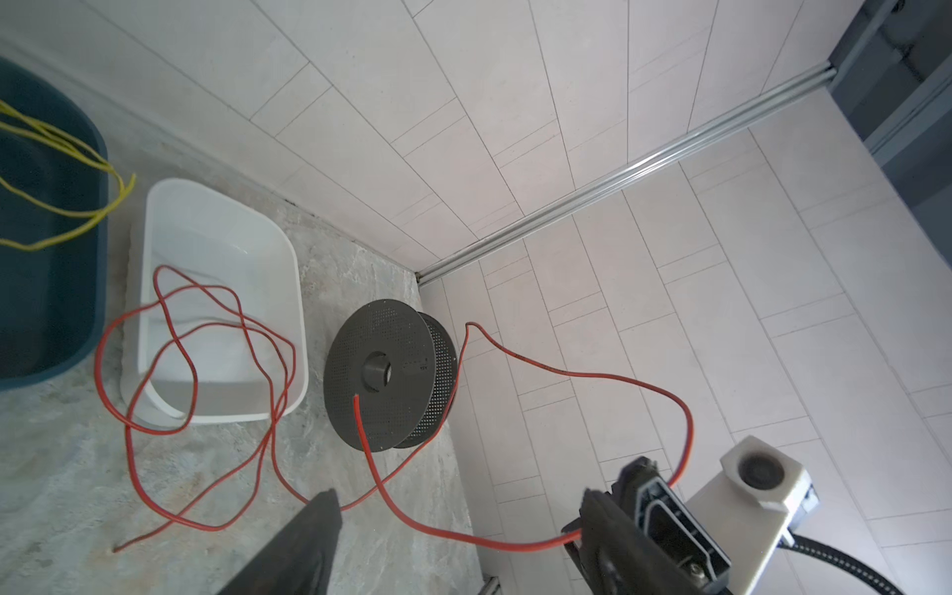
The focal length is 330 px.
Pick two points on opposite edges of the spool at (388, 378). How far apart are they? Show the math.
True size ≈ 19.9 cm
Opposite edges: (327, 358), (449, 398)
Apparent size = √((449 - 327)² + (398 - 358)²) = 128 px
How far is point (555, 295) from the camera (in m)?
0.823
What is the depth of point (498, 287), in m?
0.887
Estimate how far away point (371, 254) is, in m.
0.755
